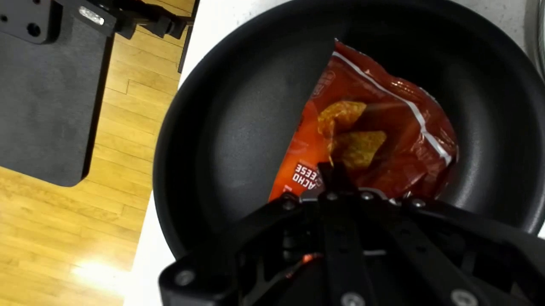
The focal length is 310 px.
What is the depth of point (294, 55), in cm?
23.4
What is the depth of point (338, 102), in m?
0.171
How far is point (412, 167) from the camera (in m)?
0.160
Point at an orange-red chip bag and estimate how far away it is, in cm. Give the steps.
Location: (375, 126)
Endpoints: (301, 119), (445, 181)
Span in pixels = √((445 − 301)² + (181 − 119)²) = 157 px
Actual span ≈ 8.1 cm
Depth = focal length × actual span / span in pixels = 310 × 8.1 / 157 = 16.0 cm
